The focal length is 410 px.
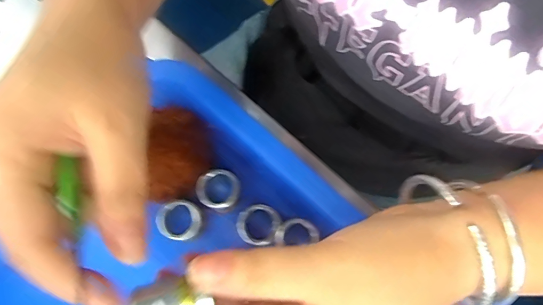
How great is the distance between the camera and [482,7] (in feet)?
0.58

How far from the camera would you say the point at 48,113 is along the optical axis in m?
0.14

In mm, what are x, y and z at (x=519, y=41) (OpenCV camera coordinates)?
(105, -47, 172)

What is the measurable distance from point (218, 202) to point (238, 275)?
0.290 feet

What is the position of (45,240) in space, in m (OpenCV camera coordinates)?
(-0.081, 0.032, 0.146)

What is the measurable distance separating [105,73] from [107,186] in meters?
0.04

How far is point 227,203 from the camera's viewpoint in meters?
0.24

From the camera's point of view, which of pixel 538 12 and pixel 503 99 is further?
pixel 503 99

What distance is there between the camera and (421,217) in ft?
0.57

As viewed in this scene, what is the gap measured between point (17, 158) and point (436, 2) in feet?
0.61

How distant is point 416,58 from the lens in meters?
0.21

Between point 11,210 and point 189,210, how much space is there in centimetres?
10.6

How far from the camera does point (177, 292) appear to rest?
159 millimetres

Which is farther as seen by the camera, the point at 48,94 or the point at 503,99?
the point at 503,99

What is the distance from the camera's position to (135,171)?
15.7cm

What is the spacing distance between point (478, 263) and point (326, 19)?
0.15 meters

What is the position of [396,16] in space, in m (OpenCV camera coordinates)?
(0.063, -0.068, 0.204)

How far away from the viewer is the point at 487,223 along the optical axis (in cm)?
16.9

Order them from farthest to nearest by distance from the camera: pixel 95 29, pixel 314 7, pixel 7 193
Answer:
pixel 314 7
pixel 95 29
pixel 7 193

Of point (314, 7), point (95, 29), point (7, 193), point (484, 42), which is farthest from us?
point (314, 7)

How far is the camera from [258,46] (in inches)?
15.42

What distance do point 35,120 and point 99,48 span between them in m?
0.04

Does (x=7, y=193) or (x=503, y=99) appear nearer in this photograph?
(x=7, y=193)
